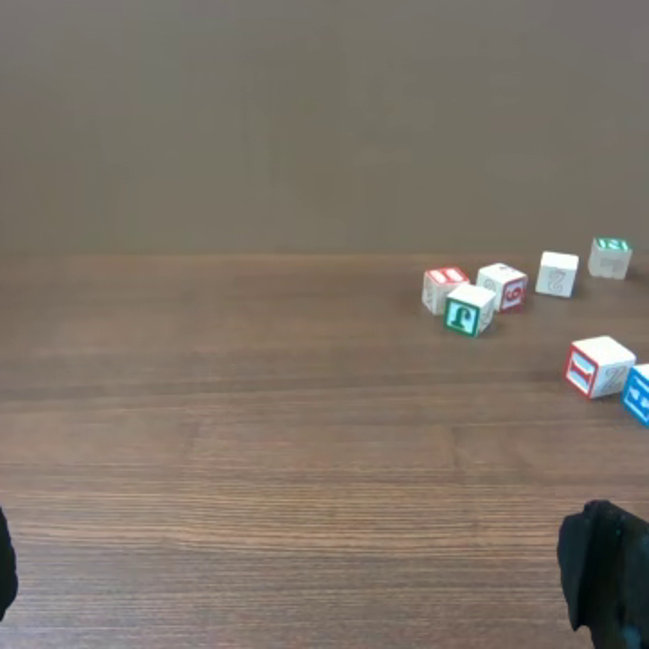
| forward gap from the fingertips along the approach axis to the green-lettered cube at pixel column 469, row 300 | 352 millimetres |
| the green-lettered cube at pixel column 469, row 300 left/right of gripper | right |
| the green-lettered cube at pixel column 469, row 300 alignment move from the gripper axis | right: 136 millimetres / down: 112 millimetres |
